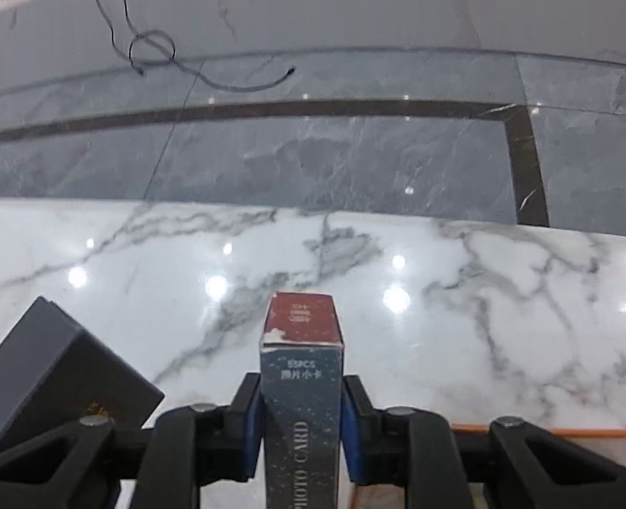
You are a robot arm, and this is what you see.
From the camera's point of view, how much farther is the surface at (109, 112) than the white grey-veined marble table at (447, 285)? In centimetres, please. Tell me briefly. Roughly 84.5cm farther from the camera.
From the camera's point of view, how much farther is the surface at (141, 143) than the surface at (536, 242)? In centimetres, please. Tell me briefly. Roughly 75.1cm farther from the camera.
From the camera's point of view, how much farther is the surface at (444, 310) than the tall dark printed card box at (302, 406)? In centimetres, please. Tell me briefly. Roughly 21.8cm farther from the camera.
